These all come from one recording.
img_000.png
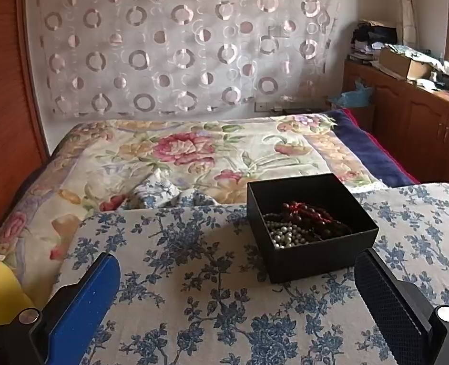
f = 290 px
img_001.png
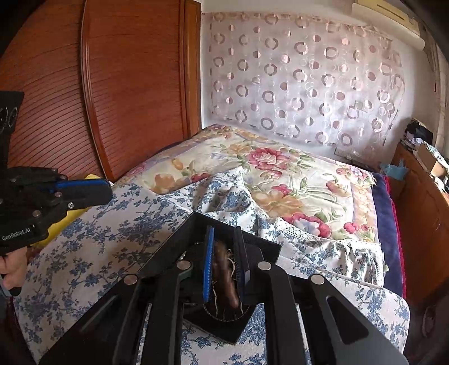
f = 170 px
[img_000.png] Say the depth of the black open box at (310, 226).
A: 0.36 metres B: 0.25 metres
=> A
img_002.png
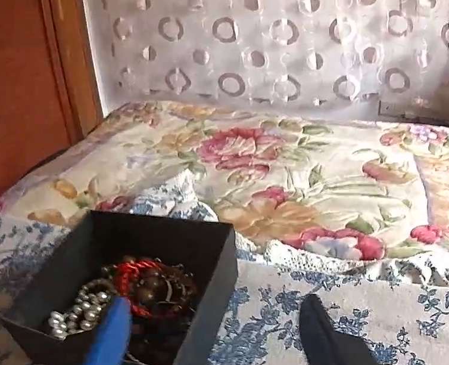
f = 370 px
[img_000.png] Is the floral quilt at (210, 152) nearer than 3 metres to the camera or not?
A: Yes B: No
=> A
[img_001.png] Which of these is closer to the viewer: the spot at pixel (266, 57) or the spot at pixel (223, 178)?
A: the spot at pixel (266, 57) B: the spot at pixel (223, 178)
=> B
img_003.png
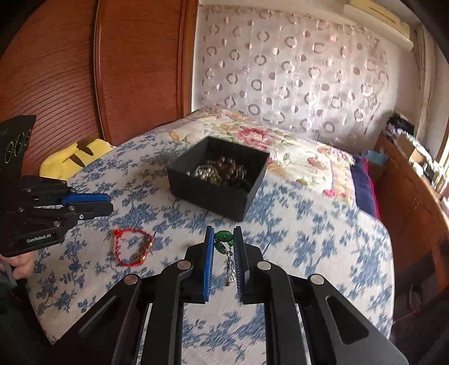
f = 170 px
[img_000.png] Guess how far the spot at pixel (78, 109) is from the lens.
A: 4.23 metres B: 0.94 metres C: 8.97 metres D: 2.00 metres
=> D
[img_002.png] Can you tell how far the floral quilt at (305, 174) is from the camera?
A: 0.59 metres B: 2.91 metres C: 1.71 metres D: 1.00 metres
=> D
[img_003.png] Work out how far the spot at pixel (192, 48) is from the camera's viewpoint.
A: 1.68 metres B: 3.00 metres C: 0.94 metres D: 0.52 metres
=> A
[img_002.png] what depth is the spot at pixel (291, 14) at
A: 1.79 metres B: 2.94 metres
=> A
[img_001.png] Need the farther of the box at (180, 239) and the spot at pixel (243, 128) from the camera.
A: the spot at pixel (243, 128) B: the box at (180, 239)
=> A
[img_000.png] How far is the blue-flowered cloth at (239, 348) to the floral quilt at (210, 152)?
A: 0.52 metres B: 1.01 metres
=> B
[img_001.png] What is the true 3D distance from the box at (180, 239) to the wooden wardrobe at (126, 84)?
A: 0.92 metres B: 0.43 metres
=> A
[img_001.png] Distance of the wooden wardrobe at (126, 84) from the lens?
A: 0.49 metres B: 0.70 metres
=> B
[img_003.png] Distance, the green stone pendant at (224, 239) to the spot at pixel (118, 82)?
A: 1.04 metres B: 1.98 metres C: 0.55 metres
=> A
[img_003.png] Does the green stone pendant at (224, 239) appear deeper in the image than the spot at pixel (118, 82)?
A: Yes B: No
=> B
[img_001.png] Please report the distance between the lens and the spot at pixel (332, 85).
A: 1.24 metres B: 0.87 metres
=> A
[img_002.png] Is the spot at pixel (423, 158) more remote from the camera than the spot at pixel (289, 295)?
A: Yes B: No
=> A
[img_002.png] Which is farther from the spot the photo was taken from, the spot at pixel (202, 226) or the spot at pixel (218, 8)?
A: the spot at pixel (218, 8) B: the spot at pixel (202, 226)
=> A
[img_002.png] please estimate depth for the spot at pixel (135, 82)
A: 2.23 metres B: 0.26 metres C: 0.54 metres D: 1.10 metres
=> A
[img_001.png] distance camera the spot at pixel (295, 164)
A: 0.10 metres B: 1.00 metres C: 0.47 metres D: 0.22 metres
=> B
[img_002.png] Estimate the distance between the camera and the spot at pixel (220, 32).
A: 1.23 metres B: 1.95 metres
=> B
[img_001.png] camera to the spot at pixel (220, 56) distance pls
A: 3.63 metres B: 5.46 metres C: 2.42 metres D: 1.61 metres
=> D
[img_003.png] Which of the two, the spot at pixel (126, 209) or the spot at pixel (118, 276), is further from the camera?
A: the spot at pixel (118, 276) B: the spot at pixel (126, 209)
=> B
